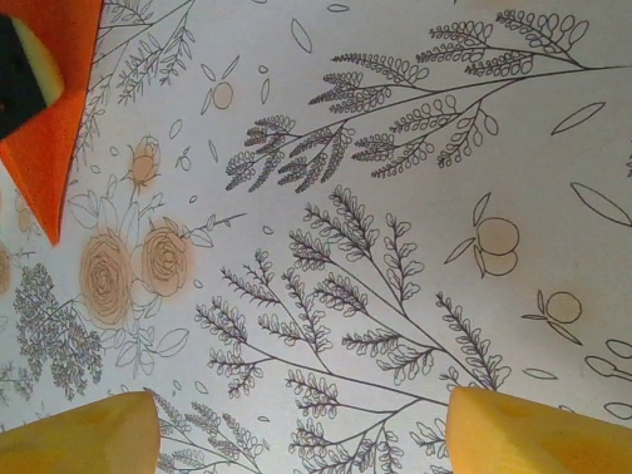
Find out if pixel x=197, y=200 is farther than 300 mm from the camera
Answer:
Nope
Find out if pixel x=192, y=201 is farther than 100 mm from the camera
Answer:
Yep
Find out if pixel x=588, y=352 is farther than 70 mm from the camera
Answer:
Yep
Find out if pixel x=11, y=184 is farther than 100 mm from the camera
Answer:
Yep
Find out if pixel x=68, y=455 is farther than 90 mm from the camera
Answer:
Nope
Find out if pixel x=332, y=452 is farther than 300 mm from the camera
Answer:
Nope
